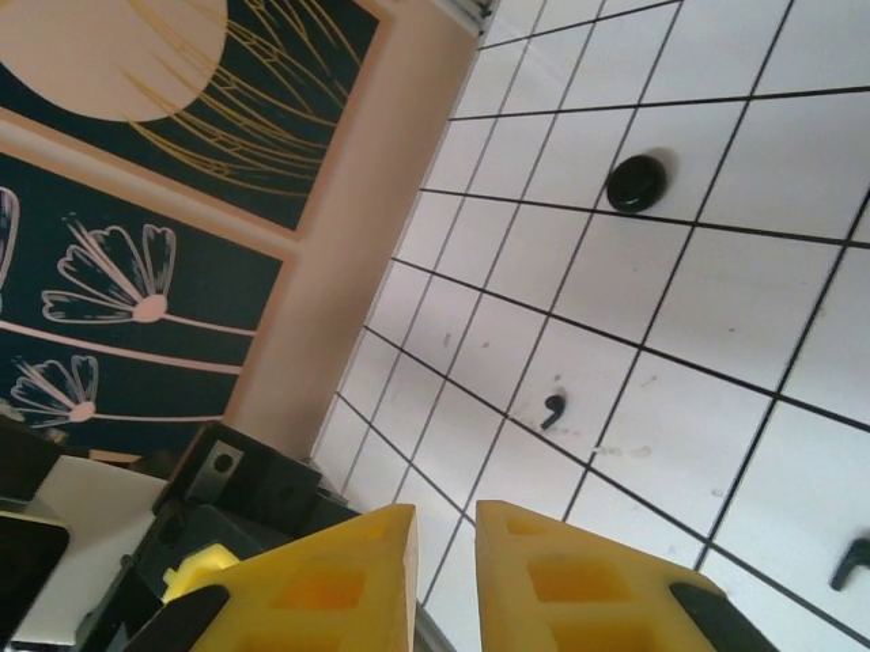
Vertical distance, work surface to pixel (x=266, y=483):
11 inches
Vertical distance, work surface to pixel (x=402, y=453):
0 inches
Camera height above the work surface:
14 inches
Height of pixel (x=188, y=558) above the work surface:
12 inches
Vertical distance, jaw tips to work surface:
12 inches
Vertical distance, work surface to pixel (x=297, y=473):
11 inches
